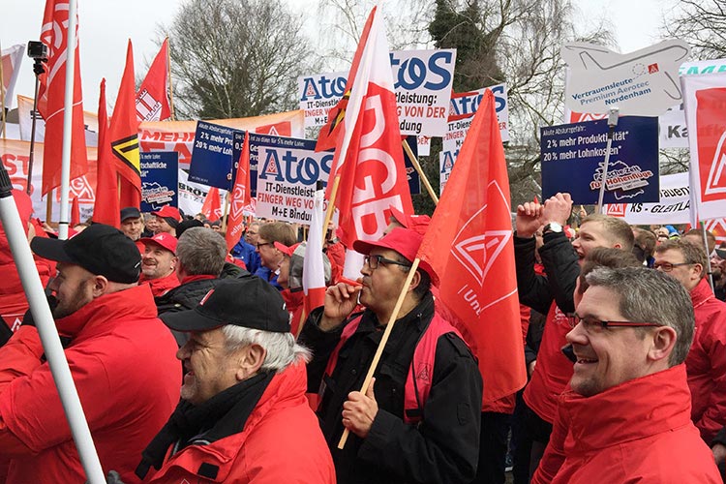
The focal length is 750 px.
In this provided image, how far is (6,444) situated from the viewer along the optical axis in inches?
99.7

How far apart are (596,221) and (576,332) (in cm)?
209

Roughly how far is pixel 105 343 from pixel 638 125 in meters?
5.02

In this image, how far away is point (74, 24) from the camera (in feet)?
17.1

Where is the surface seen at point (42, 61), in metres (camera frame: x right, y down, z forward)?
(-2.27, -1.28, 5.31)

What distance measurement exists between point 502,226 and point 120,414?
2.04m

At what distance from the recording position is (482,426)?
16.6ft

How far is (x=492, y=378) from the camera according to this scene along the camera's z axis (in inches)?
144

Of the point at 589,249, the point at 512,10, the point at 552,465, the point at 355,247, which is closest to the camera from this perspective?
the point at 552,465

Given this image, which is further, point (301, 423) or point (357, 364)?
point (357, 364)

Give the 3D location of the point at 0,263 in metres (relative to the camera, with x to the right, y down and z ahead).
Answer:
(-2.19, 0.13, 4.53)

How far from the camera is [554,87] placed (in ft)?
91.2

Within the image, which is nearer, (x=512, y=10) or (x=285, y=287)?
(x=285, y=287)

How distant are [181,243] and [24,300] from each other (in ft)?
3.32

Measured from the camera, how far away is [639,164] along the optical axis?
21.0 feet

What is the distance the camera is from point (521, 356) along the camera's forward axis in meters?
3.67

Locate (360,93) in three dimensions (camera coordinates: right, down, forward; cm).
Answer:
(-2, -97, 488)

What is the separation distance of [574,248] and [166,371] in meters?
2.56

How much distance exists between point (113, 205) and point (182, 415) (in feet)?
12.0

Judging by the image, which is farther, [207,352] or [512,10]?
[512,10]

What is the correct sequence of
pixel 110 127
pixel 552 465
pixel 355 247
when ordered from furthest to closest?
pixel 110 127 > pixel 355 247 > pixel 552 465

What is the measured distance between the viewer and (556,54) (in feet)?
89.5

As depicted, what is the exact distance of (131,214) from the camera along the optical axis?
7.08 metres
